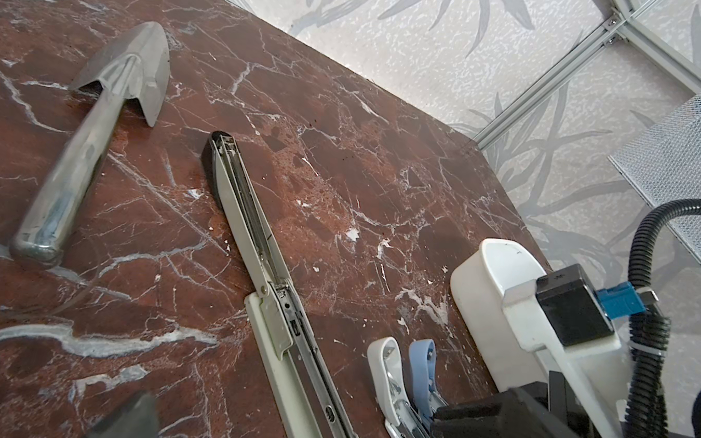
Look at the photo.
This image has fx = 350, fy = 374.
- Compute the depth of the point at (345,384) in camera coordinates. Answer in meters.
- 0.281 m.
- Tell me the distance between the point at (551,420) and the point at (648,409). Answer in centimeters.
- 15.0 cm.
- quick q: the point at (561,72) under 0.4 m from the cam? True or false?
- False.
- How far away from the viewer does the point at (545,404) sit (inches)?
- 9.2 in.
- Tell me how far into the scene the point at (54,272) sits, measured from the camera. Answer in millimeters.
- 192 mm.
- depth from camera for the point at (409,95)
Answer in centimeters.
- 80.4 cm.
